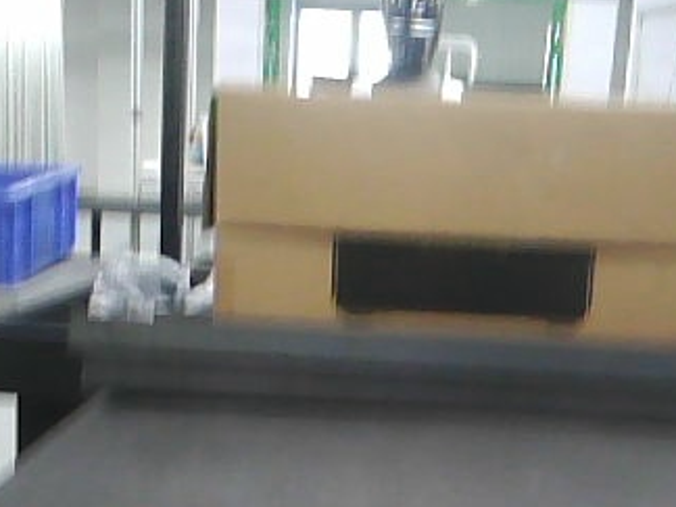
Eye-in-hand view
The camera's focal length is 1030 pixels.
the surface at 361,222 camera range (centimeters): 95
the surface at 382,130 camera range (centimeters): 94
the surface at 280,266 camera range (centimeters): 96
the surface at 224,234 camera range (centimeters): 100
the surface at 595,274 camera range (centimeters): 95
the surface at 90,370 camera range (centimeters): 97
